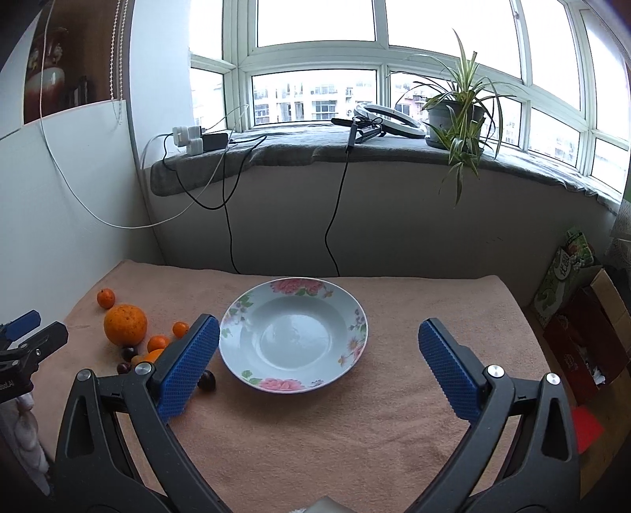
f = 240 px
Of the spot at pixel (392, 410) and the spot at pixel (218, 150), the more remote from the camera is the spot at pixel (218, 150).
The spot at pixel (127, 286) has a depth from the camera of 37.9 cm.
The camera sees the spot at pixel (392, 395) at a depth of 21.8 cm.
